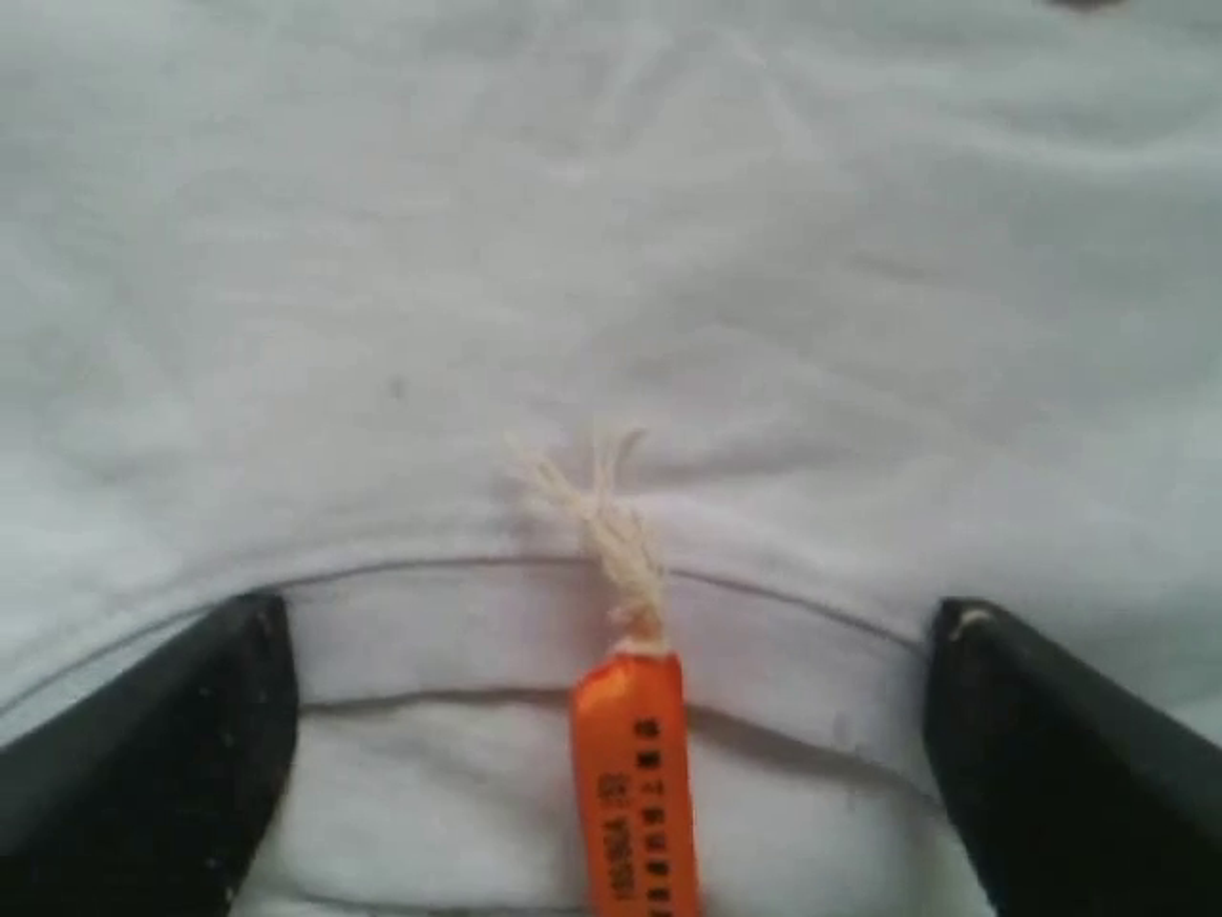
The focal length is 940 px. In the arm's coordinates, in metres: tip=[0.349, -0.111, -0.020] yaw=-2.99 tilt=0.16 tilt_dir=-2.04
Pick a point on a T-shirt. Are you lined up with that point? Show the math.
T-shirt: pixel (884, 253)
Going straight down, the gripper lands at: (620, 667)
Offset right in the image ≈ 0.028 m
Offset up in the image ≈ 0.052 m
Image right, in the arm's axes = (cos(yaw), sin(yaw)) = (cos(-2.99), sin(-2.99)) = (-0.989, -0.151)
Image up, in the arm's axes = (-sin(yaw), cos(yaw)) = (0.151, -0.989)
Move = offset right * image right + offset up * image up = 0.028 * (-0.989, -0.151) + 0.052 * (0.151, -0.989) = (-0.020, -0.056) m
Target = tip + move = (0.349, -0.111) + (-0.020, -0.056) = (0.329, -0.167) m
Length of the move = sqrt((-0.020)^2 + (-0.056)^2) = 0.059 m
Lined up (within 0.02 m)? 0.059 >= 0.02, so no
